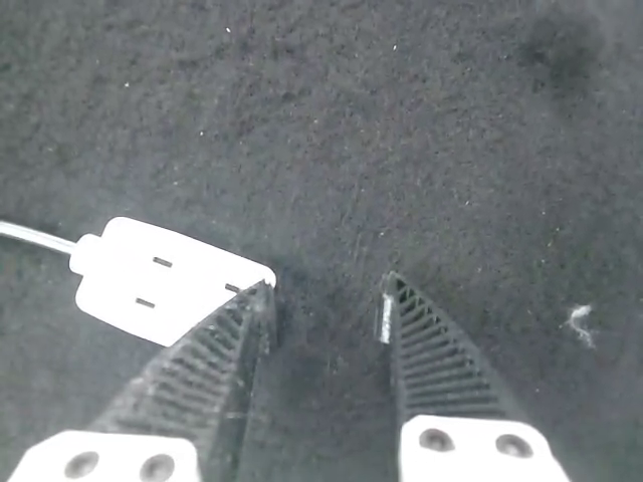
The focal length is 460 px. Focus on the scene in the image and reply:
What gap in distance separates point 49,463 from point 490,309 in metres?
0.13

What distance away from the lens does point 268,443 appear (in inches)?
5.54

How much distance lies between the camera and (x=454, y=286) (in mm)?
152

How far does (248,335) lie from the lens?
10.8 cm

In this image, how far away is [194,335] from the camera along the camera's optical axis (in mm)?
102

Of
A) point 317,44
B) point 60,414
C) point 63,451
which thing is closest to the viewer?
point 63,451

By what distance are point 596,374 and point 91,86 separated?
192 mm

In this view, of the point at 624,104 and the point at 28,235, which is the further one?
the point at 624,104

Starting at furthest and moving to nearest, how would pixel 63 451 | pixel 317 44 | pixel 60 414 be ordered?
pixel 317 44 > pixel 60 414 > pixel 63 451

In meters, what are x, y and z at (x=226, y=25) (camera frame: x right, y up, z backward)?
(-0.031, 0.072, -0.157)

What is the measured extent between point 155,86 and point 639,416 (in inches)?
7.71

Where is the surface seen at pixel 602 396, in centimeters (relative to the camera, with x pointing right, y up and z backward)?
(9.5, -5.4, -15.2)

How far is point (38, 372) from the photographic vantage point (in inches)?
5.43

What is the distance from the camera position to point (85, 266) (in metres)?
0.14

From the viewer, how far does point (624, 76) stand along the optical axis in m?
0.17

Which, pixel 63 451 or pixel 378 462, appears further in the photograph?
pixel 378 462

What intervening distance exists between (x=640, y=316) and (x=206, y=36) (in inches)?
6.97

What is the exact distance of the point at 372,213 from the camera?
15.3 cm

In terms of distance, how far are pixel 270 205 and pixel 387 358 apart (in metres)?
0.06

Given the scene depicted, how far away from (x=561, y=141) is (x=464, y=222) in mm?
47

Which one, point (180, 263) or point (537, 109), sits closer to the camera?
point (180, 263)

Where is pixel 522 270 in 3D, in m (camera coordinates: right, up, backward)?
(0.070, -0.012, -0.155)

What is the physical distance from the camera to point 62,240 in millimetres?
141
